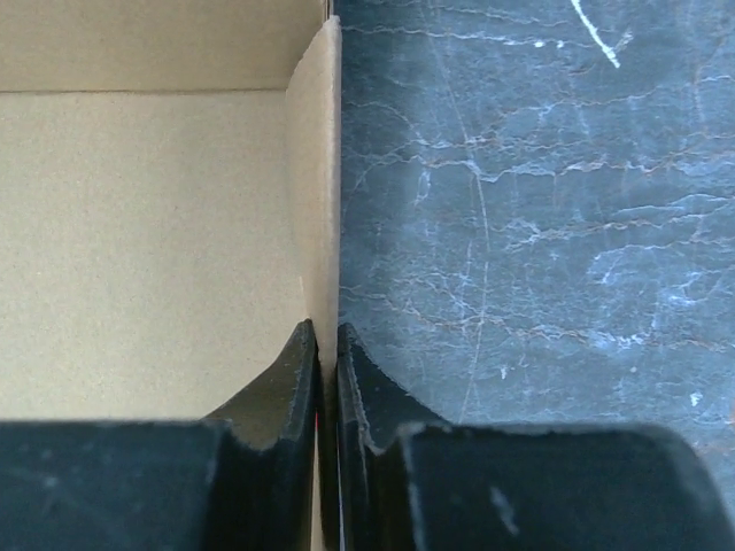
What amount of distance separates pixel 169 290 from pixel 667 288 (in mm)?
174

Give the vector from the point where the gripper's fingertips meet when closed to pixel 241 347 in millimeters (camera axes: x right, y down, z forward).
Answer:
(-31, 7, 19)

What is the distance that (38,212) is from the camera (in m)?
0.155

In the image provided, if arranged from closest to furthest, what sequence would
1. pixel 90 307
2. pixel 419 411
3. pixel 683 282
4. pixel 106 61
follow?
1. pixel 419 411
2. pixel 106 61
3. pixel 90 307
4. pixel 683 282

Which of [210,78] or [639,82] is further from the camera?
[639,82]

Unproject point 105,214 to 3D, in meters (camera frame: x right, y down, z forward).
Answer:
(-0.087, -0.020, 0.157)

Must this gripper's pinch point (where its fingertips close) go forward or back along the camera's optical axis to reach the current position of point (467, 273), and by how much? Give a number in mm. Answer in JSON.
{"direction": "forward", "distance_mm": 26}

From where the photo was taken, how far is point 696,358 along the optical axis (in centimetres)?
18.8

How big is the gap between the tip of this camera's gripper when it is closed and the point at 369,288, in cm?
3.0

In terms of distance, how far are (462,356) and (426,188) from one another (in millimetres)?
60

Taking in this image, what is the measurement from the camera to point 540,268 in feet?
0.581

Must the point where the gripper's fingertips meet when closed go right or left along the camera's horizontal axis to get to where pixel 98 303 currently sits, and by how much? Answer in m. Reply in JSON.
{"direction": "left", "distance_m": 0.079}

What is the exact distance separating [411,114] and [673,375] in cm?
13.4

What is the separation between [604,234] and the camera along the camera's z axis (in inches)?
7.00

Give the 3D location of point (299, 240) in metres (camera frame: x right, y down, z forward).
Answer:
(-0.022, -0.011, 0.159)

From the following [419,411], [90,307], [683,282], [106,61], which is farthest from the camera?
[683,282]

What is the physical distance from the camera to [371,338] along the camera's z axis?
0.175m

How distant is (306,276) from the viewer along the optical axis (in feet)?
0.522

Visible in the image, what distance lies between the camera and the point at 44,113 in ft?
0.495

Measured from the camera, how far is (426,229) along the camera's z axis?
171 millimetres

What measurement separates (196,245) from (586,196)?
13.3 cm

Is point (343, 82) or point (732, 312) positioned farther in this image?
point (732, 312)

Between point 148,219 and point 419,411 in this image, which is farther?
point 148,219

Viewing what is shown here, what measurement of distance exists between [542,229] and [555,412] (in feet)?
0.221

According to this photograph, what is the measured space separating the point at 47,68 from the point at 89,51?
17 millimetres

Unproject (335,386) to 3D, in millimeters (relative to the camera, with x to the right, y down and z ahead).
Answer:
(-6, 22, 97)

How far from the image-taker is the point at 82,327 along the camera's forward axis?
16.2cm
